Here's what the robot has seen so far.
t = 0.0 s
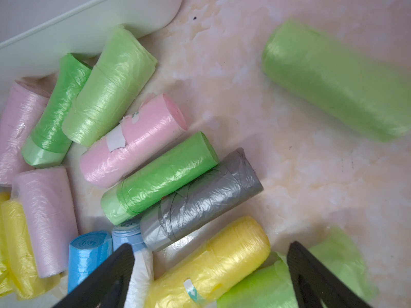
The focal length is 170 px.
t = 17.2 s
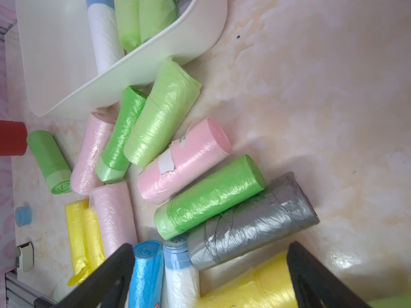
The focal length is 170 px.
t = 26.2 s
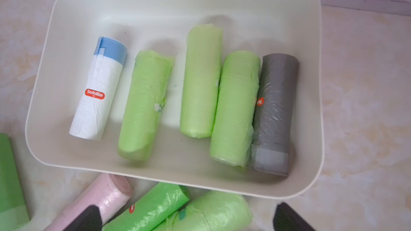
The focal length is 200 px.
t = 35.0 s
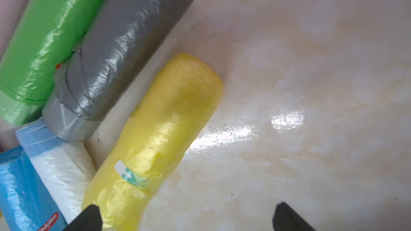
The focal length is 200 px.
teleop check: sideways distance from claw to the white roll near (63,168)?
4.3 inches left
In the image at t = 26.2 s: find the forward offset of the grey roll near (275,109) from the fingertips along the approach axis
6.3 inches
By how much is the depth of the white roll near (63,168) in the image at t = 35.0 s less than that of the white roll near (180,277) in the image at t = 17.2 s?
1.5 inches
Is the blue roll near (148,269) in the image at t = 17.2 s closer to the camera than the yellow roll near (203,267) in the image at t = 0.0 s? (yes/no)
no
